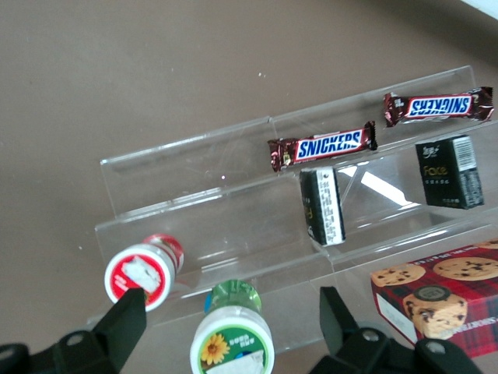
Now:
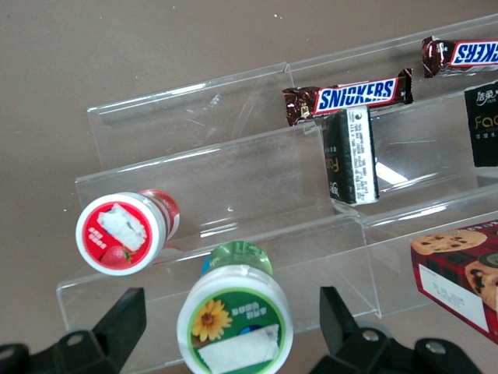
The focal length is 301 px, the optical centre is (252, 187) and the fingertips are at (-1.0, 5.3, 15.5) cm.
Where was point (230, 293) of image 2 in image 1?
[228, 329]
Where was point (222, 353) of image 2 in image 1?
[223, 372]
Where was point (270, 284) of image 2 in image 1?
[257, 320]
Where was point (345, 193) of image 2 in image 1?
[318, 236]
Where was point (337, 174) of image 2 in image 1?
[311, 221]
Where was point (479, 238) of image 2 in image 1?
[420, 272]
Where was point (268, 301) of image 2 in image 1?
[255, 334]
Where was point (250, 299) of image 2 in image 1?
[242, 332]
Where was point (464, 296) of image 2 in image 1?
[404, 321]
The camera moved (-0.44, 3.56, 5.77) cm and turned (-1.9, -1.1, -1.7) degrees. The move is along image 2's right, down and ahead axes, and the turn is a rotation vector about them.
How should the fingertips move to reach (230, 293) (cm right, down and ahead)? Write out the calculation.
In image 1: (228, 329)
Lens distortion: small
Corrected for the turn = (228, 329) rotated by (1.9, 1.1, 1.7) degrees = (230, 316)
Parallax in y = 316 − 293 = 23 px
Pixels from centre = 316 − 187 = 129 px
Depth = (focal length × move down − pixels from centre × move ahead) / parallax = (301 × 3.56 − 129 × 5.77) / 23 = (1071.56 − 744.33) / 23 = 327.23 / 23 = 14.2 cm
Right of the camera = (x − centre x) × depth / focal length = (230 − 252) × 14.2 / 301 = -1.0 cm
Down from the camera = (y − centre y) × depth / focal length = (293 − 187) × 14.2 / 301 = 5.0 cm
From the fingertips = (right, down, depth) − fingertips = (-1.0, 5.0, 14.2) − (-1.0, 5.3, 15.5) = (0.0, -0.3, -1.3) cm
If I closed now, would that point be between the fingertips? yes
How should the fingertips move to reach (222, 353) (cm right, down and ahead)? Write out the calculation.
In image 1: (223, 372)
Lens distortion: small
Corrected for the turn = (223, 372) rotated by (1.9, 1.1, 1.7) degrees = (224, 357)
Parallax in y = 357 − 353 = 4 px, too small to triangulate
Estimated depth ≈ 13.6 cm
Right of the camera = (x − centre x) × depth / focal length = (222 − 252) × 13.6 / 301 = -1.4 cm
Down from the camera = (y − centre y) × depth / focal length = (353 − 187) × 13.6 / 301 = 7.5 cm
From the fingertips = (right, down, depth) − fingertips = (-1.4, 7.5, 13.6) − (-1.0, 5.3, 15.5) = (-0.4, 2.2, -1.9) cm
If I closed now, would that point be between the fingertips? no
